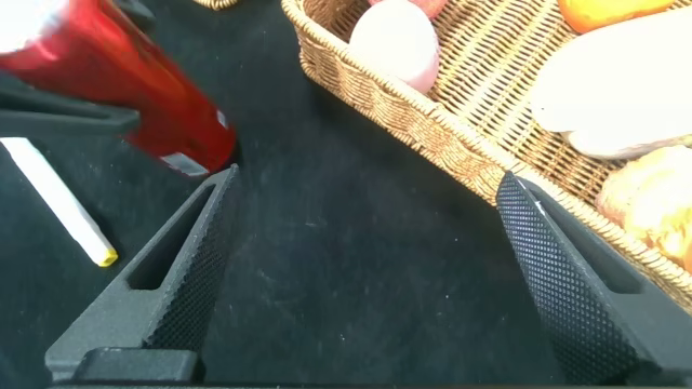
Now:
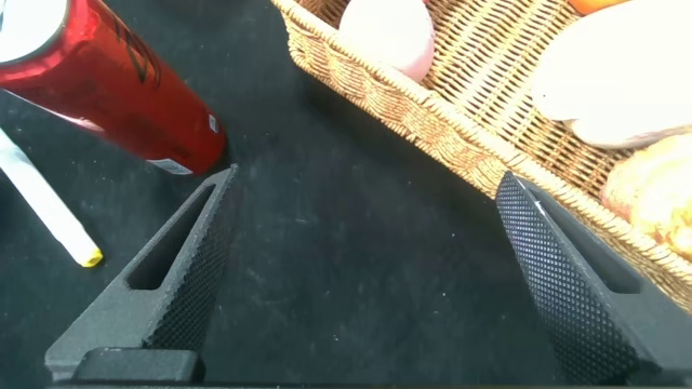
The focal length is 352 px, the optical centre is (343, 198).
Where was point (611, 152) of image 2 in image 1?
[606, 163]
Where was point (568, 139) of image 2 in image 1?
[565, 150]
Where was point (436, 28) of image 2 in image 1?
[440, 44]
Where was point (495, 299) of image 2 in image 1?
[496, 302]
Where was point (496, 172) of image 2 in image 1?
[497, 179]
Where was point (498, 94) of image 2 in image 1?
[499, 106]
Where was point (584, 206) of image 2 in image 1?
[580, 213]
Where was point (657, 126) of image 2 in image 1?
[649, 139]
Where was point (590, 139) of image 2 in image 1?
[586, 150]
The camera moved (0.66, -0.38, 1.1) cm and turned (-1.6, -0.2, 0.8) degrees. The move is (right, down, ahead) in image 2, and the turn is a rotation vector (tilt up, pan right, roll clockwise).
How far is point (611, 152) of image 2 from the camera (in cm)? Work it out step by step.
Match in image 1: (606, 163)
Lens distortion: small
Without the rotation = (606, 163) rotated by (1.6, 0.2, -0.8) degrees = (608, 149)
Parallax in x = 608 - 611 = -3 px, too small to triangulate
Depth ≈ 23.8 cm
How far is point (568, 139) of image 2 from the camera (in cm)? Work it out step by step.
Match in image 1: (565, 150)
Lens distortion: small
Without the rotation = (565, 150) rotated by (1.6, 0.2, -0.8) degrees = (567, 137)
Parallax in y = 137 - 139 = -2 px, too small to triangulate
Depth ≈ 24.3 cm
